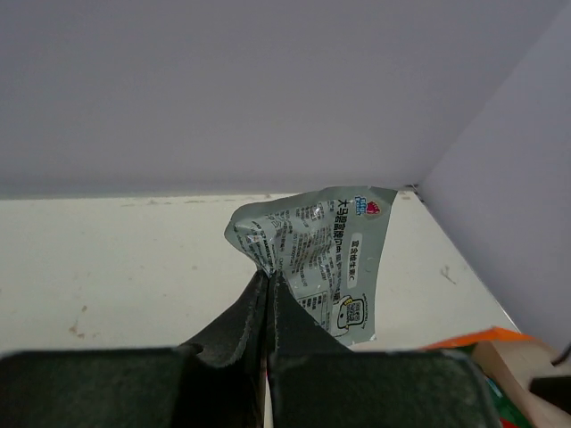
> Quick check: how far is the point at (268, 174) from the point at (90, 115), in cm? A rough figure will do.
35 cm
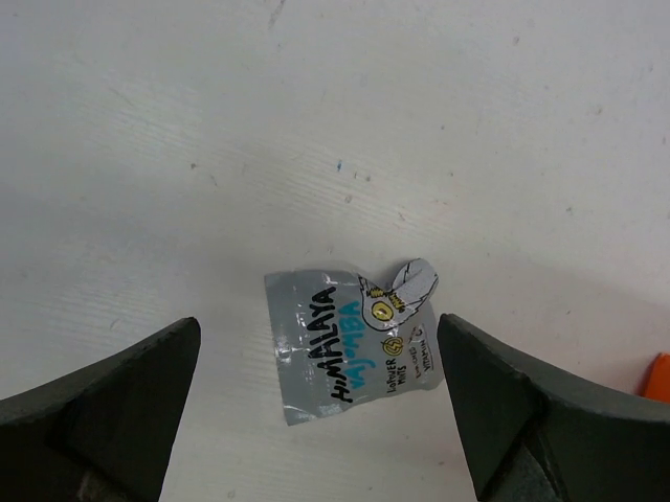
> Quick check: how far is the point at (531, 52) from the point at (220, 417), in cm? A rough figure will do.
29 cm
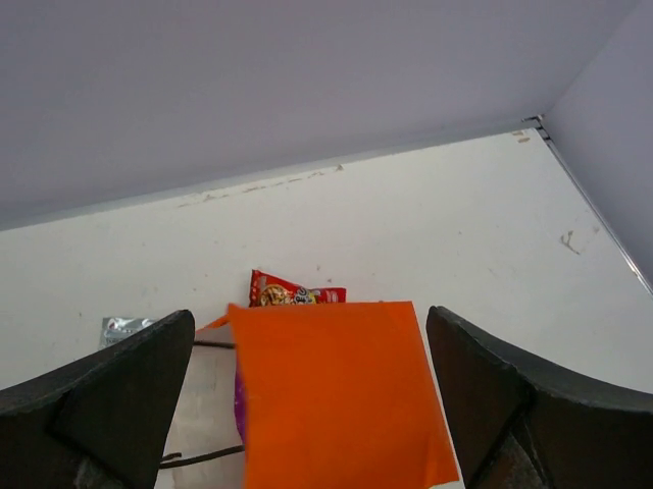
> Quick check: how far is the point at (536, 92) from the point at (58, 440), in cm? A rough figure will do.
91 cm
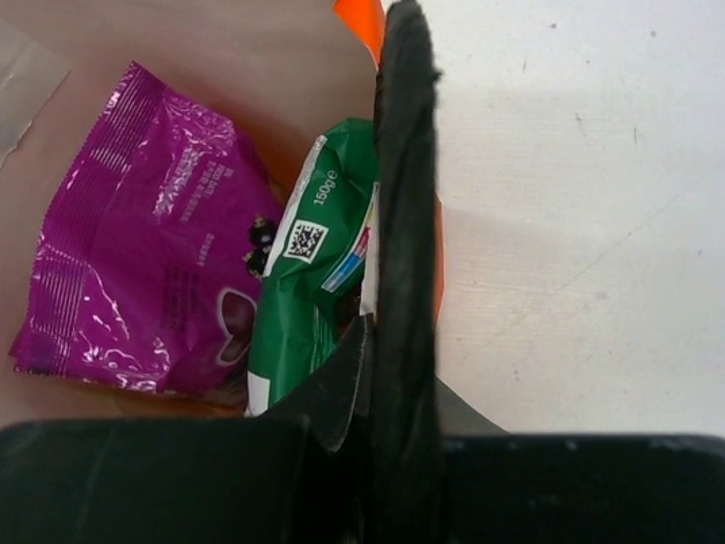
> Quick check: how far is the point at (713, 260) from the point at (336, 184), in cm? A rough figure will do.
30 cm
